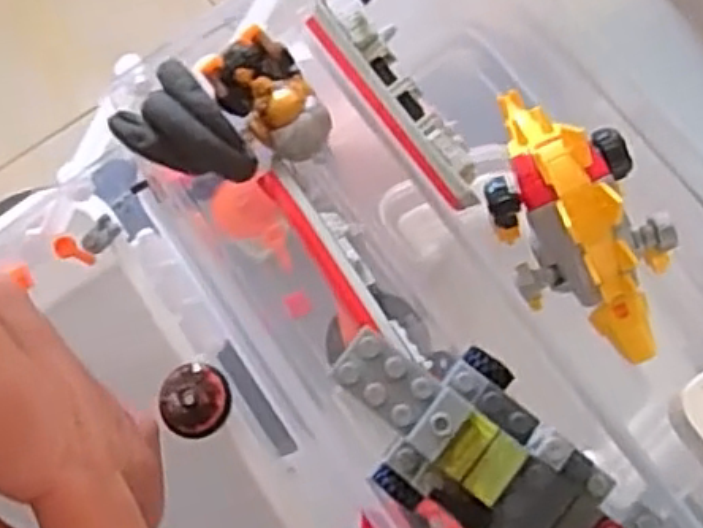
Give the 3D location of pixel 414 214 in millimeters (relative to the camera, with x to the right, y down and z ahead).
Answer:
(24, -19, 371)

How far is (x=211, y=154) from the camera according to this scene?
0.845 feet

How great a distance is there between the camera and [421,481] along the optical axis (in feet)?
0.768

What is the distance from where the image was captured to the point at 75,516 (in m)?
0.209

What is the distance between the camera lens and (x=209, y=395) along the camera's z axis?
29.6 centimetres

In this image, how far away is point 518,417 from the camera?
0.770 feet

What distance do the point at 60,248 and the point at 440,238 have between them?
14.2cm

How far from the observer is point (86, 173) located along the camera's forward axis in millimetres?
303

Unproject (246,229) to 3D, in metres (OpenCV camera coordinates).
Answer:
(-0.035, -0.012, 0.311)

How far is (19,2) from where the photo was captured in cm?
123.9

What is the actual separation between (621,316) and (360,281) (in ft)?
0.223

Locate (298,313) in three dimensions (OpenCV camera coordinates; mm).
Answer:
(-17, 16, 306)

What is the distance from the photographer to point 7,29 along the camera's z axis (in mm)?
1245

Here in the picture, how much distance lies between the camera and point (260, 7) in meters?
0.285
